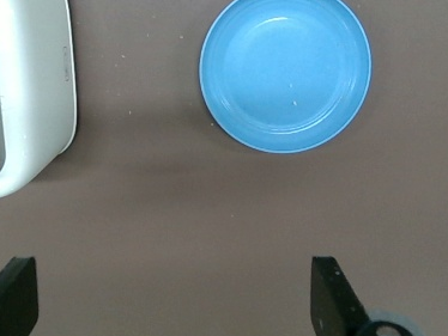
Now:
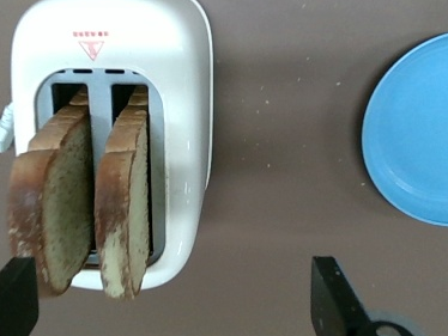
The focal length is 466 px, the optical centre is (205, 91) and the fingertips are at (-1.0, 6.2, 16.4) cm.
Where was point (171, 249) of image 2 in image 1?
[13, 159]
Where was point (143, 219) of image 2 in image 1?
out of view
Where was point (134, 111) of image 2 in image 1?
out of view
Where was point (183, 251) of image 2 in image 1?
[29, 164]
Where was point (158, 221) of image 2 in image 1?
[0, 137]
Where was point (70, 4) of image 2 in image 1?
out of view
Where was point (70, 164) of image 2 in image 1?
out of view
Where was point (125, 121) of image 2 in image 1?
out of view
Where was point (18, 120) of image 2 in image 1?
out of view
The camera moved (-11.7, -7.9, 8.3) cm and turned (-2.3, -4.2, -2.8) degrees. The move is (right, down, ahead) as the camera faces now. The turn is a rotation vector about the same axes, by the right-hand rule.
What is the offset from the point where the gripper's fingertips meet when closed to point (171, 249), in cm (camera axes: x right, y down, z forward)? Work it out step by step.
Match in image 1: (13, 159)
Lens distortion: small
With the camera's turn undone = (13, 159) rotated by (2.3, 4.2, 2.8) degrees = (50, 130)
Disparity in x = 50 - 171 = -121 px
Pixels from centre = 50 - 205 = -155 px
Depth = (focal length * move right - pixels from centre * move ahead) / disparity = (466 * (-11.7) - (-155) * 8.3) / (-121) = (-5452.2 - (-1286.5)) / (-121) = -4165.7 / (-121) = 34.4 cm
Right of the camera = (x - centre x) * depth / focal length = (171 - 205) * 34.4 / 466 = -2.5 cm
Down from the camera = (y - centre y) * depth / focal length = (249 - 91) * 34.4 / 466 = 11.7 cm
From the fingertips = (right, down, depth) - fingertips = (-2.5, 11.7, 34.4) - (-1.0, 6.2, 16.4) = (-1.5, 5.5, 18.0) cm
Between the fingers? no
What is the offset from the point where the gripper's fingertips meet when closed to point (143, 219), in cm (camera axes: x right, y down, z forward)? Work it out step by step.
Match in image 1: out of view, so can't triangulate
Depth by eye ~ 30.2 cm
Right of the camera = (x - centre x) * depth / focal length = (143 - 205) * 30.2 / 466 = -4.0 cm
Down from the camera = (y - centre y) * depth / focal length = (219 - 91) * 30.2 / 466 = 8.3 cm
From the fingertips = (right, down, depth) - fingertips = (-4.0, 8.3, 30.2) - (-1.0, 6.2, 16.4) = (-3.0, 2.1, 13.8) cm
Between the fingers? no
